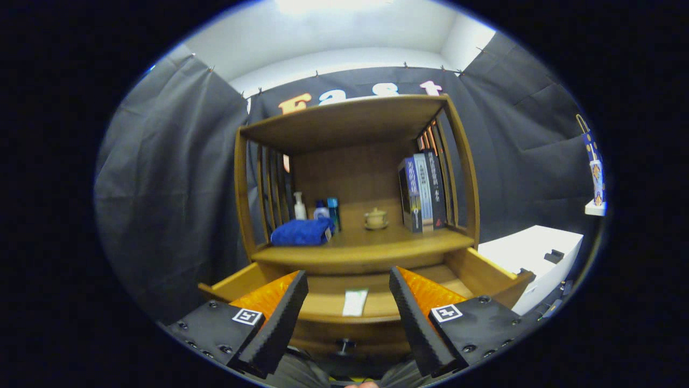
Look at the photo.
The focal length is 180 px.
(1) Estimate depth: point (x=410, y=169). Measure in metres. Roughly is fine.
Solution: about 0.52 m
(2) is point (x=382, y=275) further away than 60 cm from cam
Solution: no
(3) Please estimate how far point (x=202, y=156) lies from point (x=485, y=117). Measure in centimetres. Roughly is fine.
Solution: about 247 cm
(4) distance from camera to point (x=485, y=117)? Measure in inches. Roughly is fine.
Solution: about 48 in
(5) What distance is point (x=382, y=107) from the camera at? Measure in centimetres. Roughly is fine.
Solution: about 43 cm
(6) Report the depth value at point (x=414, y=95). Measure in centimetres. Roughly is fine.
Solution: about 37 cm
